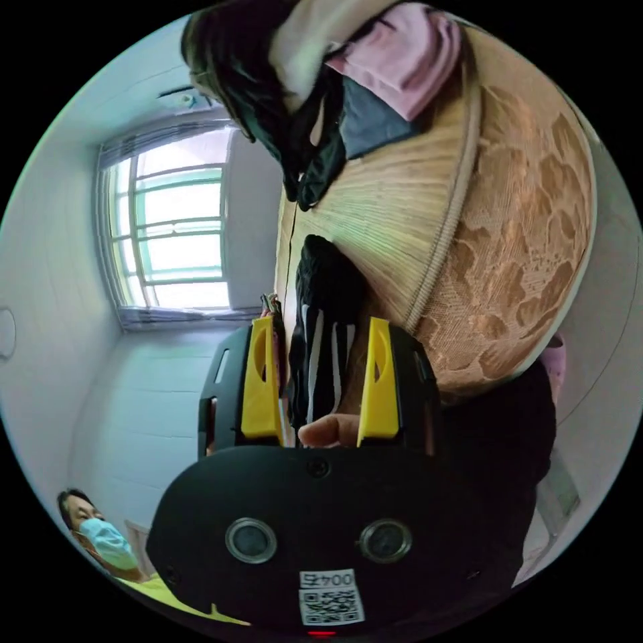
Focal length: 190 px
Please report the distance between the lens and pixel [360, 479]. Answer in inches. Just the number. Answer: 1.7
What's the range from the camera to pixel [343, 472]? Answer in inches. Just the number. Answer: 1.7
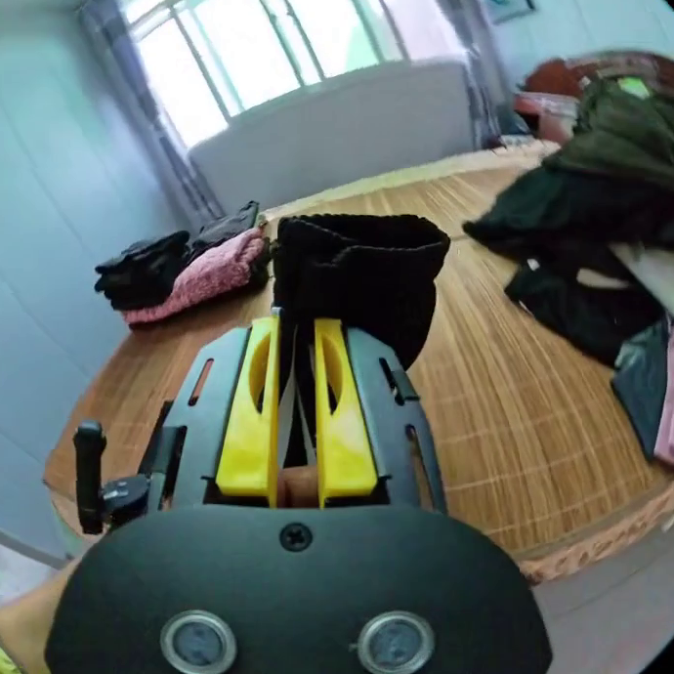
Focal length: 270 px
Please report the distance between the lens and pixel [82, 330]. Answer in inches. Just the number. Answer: 49.7
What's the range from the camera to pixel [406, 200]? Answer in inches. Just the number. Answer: 45.5
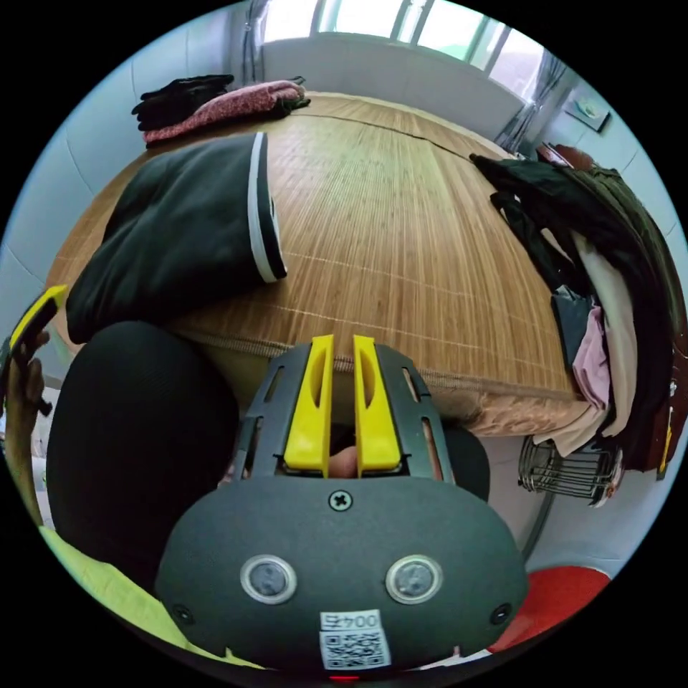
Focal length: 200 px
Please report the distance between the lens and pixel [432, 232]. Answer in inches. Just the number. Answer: 11.5
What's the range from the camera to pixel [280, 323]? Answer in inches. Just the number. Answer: 8.4
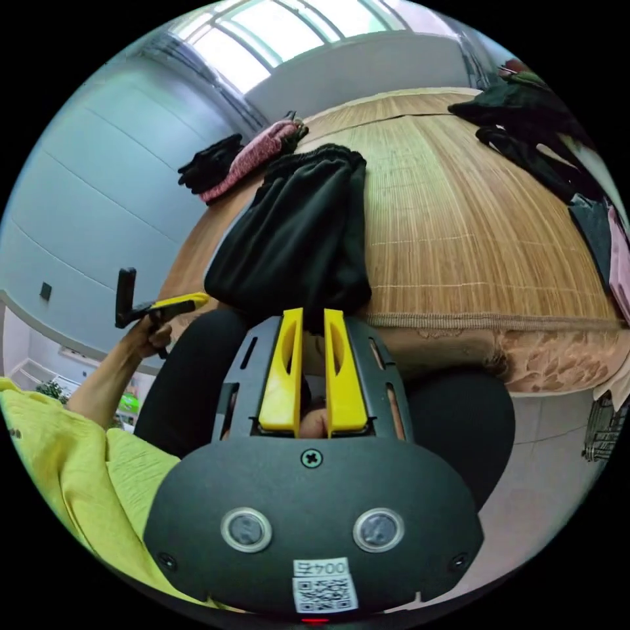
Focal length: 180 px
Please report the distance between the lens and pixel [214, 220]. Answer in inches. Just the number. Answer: 30.9
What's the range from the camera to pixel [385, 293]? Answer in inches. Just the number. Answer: 9.2
